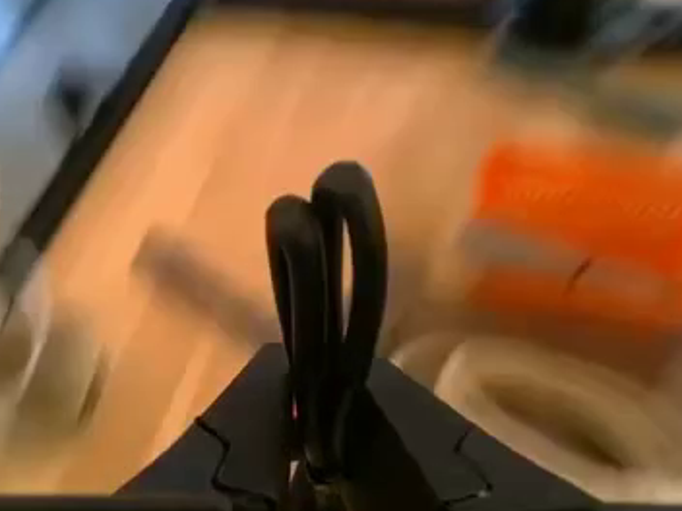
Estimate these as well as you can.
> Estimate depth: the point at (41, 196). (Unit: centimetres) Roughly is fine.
Looks like 48 cm.
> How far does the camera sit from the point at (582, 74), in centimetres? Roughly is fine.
The camera is 58 cm from the point at (582, 74).
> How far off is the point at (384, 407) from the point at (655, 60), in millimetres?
About 603 mm apart.
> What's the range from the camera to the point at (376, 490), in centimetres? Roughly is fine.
About 8 cm.
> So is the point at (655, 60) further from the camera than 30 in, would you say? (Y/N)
N
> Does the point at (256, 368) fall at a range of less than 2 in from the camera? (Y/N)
N
